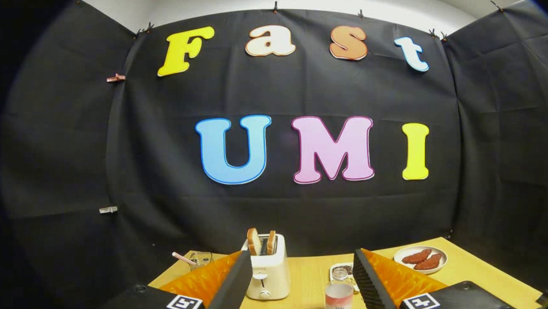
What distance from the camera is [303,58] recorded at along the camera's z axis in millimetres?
839

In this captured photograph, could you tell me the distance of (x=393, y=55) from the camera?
2.827 feet

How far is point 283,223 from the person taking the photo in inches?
30.85

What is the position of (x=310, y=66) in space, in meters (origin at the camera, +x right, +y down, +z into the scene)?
(0.142, -0.439, 0.836)

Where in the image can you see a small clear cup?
[342, 273]

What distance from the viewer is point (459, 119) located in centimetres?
85.2

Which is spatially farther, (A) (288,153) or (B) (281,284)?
(A) (288,153)

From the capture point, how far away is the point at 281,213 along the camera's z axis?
786mm

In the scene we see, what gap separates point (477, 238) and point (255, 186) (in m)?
1.215

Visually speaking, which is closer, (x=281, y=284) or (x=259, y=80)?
(x=281, y=284)

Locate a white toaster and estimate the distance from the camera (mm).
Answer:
(268,273), 422 mm

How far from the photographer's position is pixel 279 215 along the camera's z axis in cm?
78.5

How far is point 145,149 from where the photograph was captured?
795 mm

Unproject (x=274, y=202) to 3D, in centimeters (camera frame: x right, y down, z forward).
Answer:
(-0.1, 21.1, 78.9)

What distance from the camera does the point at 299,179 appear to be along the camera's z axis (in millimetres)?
795

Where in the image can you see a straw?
[182,258]

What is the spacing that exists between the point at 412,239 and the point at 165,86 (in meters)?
1.431

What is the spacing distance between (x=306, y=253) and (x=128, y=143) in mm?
959

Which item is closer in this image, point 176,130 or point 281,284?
point 281,284

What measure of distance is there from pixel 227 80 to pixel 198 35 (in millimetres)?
387
